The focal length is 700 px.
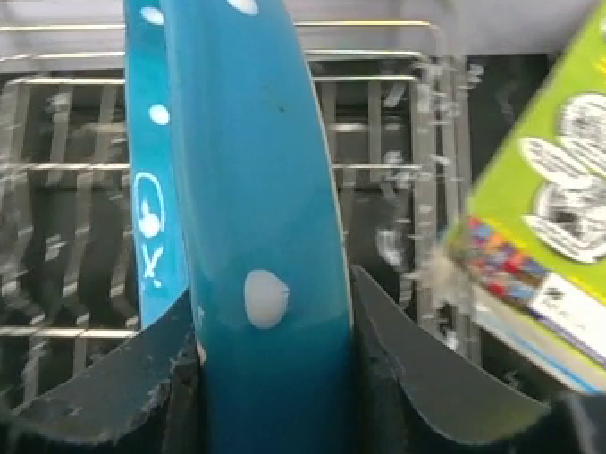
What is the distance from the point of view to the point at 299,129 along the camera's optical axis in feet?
0.362

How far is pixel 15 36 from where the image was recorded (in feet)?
1.470

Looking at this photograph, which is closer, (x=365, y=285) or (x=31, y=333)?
(x=365, y=285)

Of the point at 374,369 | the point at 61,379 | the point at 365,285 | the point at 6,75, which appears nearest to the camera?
the point at 374,369

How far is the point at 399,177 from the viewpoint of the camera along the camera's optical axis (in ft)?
1.546

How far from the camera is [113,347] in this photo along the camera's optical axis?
1.493ft

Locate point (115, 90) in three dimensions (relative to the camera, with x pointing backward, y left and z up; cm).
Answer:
(-49.2, 13.4, 9.8)

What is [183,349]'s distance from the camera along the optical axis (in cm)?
10.0

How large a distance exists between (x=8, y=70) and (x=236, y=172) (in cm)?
44.6

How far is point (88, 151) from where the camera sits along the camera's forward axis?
0.485 m

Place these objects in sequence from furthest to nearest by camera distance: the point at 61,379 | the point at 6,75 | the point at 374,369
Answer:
the point at 6,75 > the point at 61,379 > the point at 374,369

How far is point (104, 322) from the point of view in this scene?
18.04 inches

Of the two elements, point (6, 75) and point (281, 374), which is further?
point (6, 75)

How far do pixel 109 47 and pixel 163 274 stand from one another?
27.8 centimetres

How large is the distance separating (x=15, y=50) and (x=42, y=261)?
0.474ft

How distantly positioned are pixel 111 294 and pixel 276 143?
379 millimetres

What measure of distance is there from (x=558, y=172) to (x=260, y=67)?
320 mm

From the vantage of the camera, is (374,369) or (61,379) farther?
(61,379)

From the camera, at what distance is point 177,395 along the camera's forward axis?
0.285 ft

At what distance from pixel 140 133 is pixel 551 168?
251mm

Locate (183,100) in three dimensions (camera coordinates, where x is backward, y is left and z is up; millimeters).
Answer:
(-108, 19, 20)

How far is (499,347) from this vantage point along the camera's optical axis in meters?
0.414

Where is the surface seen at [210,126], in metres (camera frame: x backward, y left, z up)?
(-0.105, 0.014, 0.015)
